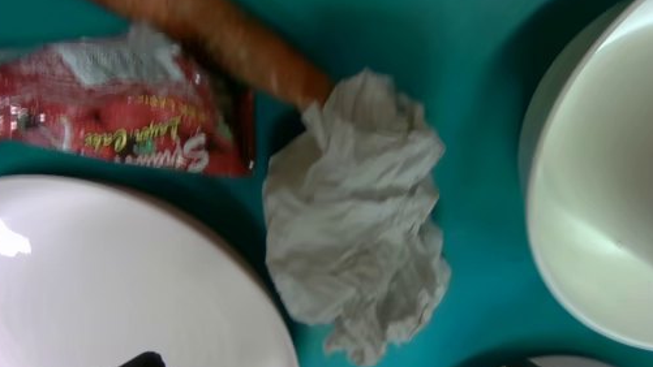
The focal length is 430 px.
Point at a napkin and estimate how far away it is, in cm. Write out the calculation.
Pixel: (359, 270)
Opposite edges: (348, 79), (363, 365)
Size in the image = √((363 - 348)² + (365 - 79)²) = 286 px
Real size ≈ 9.9 cm
Distance from the camera = focal length × real size / size in the image = 430 × 9.9 / 286 = 14.9 cm
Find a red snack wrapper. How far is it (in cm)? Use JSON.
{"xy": [102, 99], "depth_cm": 13.7}
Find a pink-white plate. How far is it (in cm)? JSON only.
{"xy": [76, 279], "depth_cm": 19.7}
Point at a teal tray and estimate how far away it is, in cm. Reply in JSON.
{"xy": [467, 44], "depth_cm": 14.4}
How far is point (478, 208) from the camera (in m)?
0.169
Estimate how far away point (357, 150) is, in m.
0.128
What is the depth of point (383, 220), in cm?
14.4
